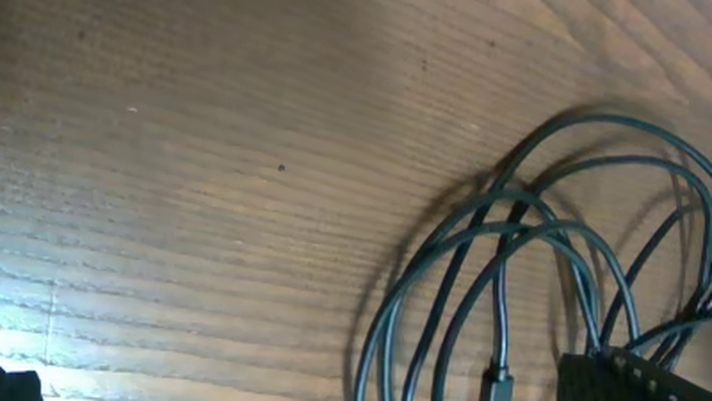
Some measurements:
Farther one, the spot at (383,371) or the spot at (565,243)? -> spot at (565,243)
I want to know how far the spot at (687,147) is from the camera. In cm, please. Number only. -> 34
Camera-to-spot at (663,18) range, in cm? Number only. -> 32
The spot at (396,159) and the spot at (499,300): which one is nearer to the camera? -> spot at (396,159)
depth of the spot at (506,180)
In cm, please. Number only. -> 27
